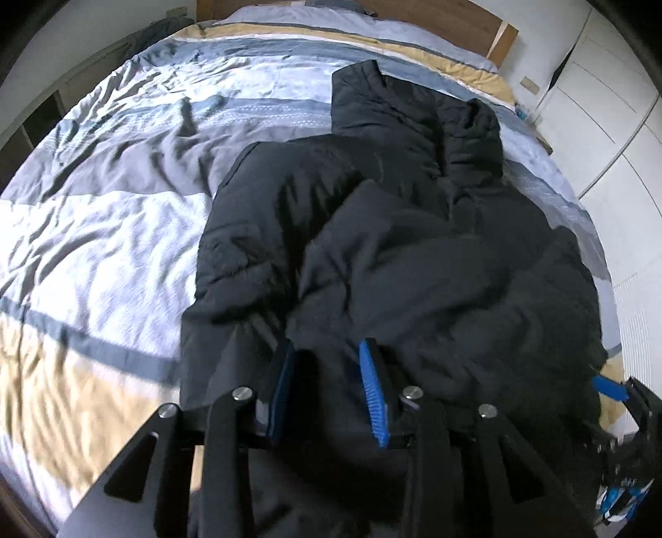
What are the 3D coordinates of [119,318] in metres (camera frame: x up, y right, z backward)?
(-0.039, -0.206, -0.185)

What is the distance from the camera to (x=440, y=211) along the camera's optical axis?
248 mm

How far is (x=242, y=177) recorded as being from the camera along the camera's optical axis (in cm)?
18.0

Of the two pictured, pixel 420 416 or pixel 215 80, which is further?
pixel 215 80

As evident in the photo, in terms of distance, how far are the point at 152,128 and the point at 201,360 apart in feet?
1.409

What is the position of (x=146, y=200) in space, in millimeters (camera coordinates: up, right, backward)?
(97, -229, -247)

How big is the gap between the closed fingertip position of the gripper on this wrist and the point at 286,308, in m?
0.034

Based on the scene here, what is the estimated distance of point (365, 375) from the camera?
0.337 ft

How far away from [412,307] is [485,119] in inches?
15.37

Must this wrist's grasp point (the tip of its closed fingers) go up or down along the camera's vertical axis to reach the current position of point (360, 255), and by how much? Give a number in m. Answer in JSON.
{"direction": "up", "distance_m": 0.049}

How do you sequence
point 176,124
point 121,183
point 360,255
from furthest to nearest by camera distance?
point 176,124 > point 121,183 > point 360,255

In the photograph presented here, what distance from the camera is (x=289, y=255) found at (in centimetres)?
15.4

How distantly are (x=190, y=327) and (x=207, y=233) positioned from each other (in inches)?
2.77

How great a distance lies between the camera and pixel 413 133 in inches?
11.46

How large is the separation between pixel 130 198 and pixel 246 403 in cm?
32.2

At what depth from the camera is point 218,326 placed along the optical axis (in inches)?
5.27

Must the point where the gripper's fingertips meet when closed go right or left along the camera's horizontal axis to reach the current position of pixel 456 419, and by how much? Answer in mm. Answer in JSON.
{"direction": "right", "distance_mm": 42}

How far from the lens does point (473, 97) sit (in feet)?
2.312

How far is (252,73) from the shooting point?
1.442 feet

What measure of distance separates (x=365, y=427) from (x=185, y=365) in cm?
10.5

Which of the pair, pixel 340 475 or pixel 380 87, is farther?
pixel 380 87

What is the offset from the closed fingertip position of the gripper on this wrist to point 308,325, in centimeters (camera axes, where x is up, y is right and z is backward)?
(0.9, -1.1, -0.8)

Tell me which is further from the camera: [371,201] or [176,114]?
[176,114]

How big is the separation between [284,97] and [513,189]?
440mm

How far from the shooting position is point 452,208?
0.836ft

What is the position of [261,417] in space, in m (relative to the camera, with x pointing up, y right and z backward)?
(-0.043, -0.021, -0.068)

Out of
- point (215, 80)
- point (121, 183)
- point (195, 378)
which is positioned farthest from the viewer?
point (215, 80)
